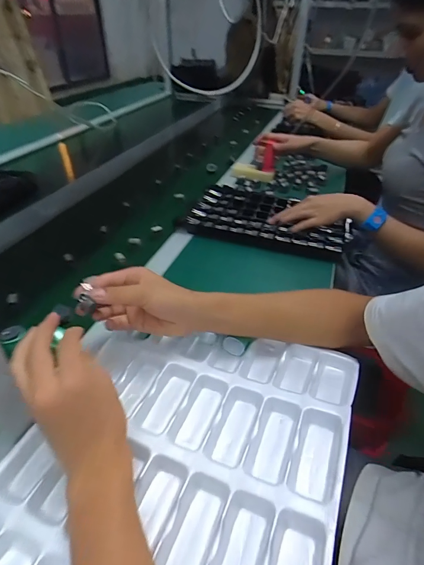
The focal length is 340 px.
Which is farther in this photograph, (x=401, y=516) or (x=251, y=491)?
(x=401, y=516)

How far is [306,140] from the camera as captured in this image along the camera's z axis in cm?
90.4

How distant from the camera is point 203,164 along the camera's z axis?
43.74 inches

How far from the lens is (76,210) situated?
0.73m

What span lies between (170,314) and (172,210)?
418mm

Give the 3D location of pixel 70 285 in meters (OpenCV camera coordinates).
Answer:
(-0.253, 0.005, 0.601)

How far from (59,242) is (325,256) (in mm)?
530

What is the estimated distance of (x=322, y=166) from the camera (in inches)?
39.12

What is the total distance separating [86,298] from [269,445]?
0.865 feet

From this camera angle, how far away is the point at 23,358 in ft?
1.02

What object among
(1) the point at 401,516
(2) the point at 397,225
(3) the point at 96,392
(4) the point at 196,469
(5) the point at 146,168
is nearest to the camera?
(3) the point at 96,392

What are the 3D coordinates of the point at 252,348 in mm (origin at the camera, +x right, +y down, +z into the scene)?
(57, 93, 476)

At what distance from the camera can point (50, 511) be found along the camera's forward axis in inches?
12.54

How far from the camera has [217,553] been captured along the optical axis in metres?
0.29

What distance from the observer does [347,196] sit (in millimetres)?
654

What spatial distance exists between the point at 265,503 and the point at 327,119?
1.25 metres

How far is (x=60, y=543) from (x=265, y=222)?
602mm

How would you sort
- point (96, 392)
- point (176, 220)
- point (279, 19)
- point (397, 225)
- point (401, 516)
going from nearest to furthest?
point (96, 392) → point (401, 516) → point (397, 225) → point (176, 220) → point (279, 19)

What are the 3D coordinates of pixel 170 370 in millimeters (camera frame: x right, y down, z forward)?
(-53, 114, 436)

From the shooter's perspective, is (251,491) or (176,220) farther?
(176,220)

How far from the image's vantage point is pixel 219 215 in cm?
73.6

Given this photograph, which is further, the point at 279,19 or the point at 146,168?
the point at 279,19

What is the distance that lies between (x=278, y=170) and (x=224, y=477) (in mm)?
819
